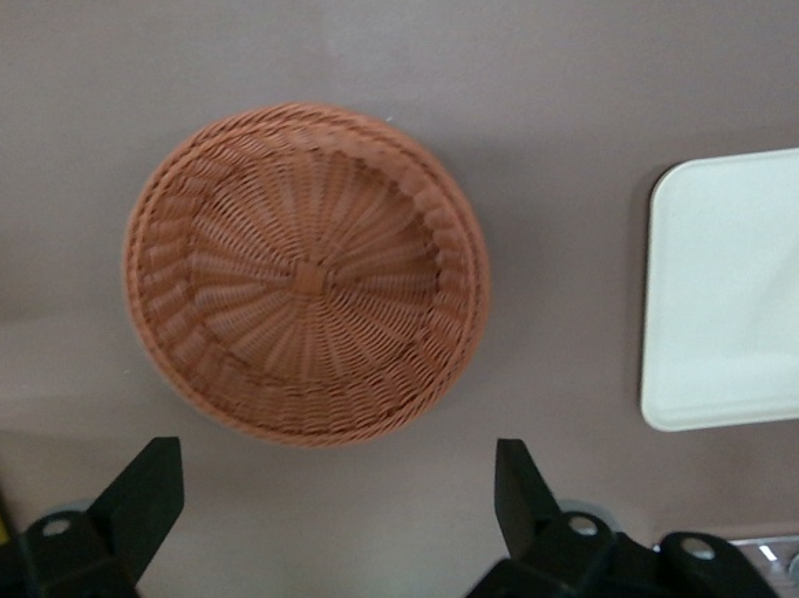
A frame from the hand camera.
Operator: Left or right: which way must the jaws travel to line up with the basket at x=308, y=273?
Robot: left
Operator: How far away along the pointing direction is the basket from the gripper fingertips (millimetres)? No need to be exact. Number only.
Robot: 304
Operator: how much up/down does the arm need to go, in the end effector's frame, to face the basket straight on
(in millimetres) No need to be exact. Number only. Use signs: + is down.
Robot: -4
